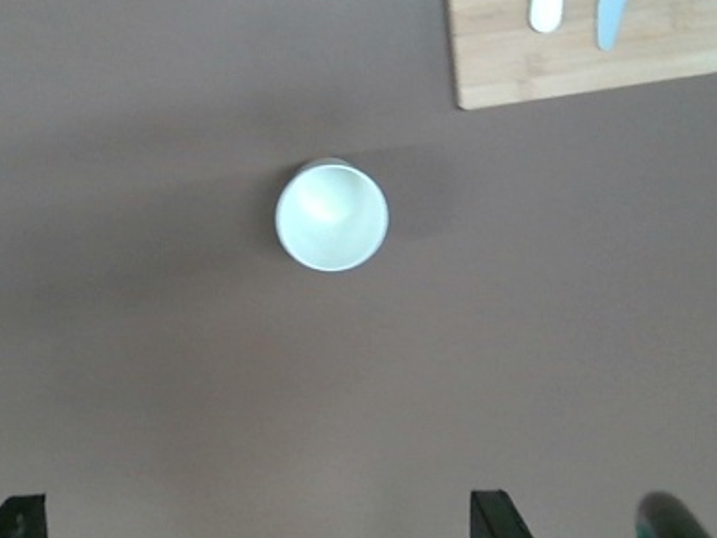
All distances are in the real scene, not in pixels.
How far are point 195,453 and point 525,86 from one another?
1.386 feet

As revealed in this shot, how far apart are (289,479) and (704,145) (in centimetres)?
45.4

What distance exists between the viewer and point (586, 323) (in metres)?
0.633

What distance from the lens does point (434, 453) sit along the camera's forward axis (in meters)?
0.666

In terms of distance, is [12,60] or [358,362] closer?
[12,60]

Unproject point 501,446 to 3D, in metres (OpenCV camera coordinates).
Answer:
(0.128, 0.160, 0.668)

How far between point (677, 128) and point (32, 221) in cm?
52.3

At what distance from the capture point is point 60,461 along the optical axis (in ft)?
2.098

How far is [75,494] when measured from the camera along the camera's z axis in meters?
0.652

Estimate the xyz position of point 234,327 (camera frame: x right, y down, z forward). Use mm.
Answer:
(-107, 50, 610)

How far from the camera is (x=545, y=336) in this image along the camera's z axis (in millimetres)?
634

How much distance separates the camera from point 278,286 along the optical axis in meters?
0.601

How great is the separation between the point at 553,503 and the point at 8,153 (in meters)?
0.574

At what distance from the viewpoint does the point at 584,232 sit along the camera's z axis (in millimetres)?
605

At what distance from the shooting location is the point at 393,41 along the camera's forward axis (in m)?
0.542

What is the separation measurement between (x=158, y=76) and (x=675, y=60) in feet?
1.287

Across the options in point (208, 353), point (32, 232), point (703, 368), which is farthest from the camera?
point (703, 368)

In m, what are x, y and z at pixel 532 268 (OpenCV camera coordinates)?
(0.144, -0.001, 0.612)

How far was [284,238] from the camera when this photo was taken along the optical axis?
1.755ft

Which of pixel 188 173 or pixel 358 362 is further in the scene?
pixel 358 362

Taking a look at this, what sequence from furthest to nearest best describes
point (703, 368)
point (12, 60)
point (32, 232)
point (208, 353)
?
point (703, 368), point (208, 353), point (32, 232), point (12, 60)

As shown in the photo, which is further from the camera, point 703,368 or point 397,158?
point 703,368

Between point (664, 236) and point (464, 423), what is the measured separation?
0.768ft
